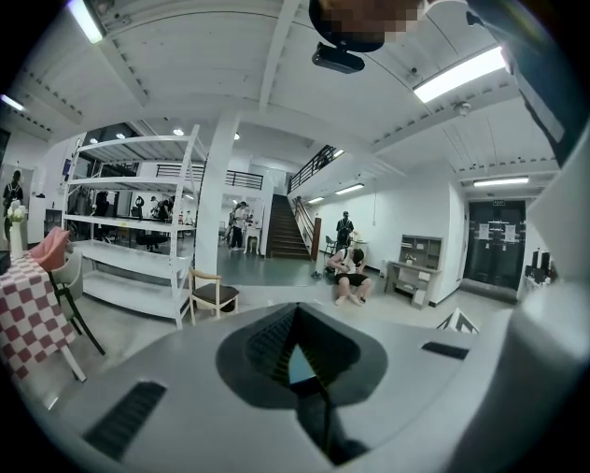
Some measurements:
Q: From where this photo was taken, how far away is the wooden chair at x=215, y=295? Reply in plain English.
A: 1.15 meters or so.
Q: From where this photo was taken, how far away is the floor at x=383, y=313? Reply in plain English.
A: 1.75 meters or so.
Q: From where this photo was taken, how far away is the staircase at x=287, y=232? Reply in plain English.
A: 4.36 meters or so.
Q: From where this photo was taken, how far away is the surface at x=231, y=266? Reply in plain English.
A: 2.38 meters or so.
Q: From where this photo was taken, how far away is the surface at x=400, y=258? Reply in plain English.
A: 2.60 meters or so.
Q: From where this photo was taken, how far away is the surface at x=414, y=225? Reply in plain English.
A: 2.40 meters or so.
